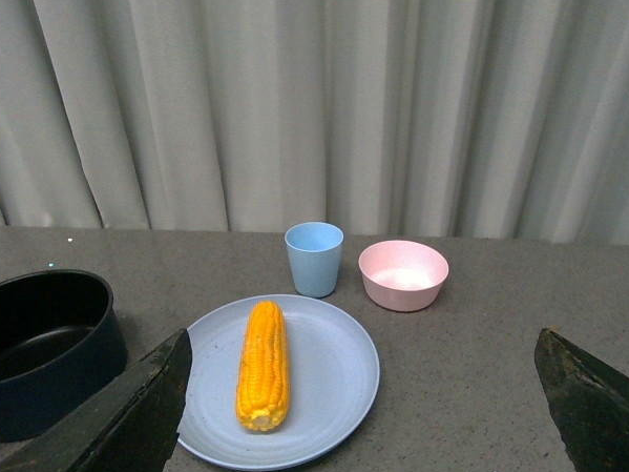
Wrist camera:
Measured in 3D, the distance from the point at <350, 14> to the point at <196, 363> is 50.2 cm.
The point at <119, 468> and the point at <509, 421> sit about 41.7 cm from each other.
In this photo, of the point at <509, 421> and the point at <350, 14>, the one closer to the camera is the point at <509, 421>.
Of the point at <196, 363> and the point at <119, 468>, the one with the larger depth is the point at <196, 363>.
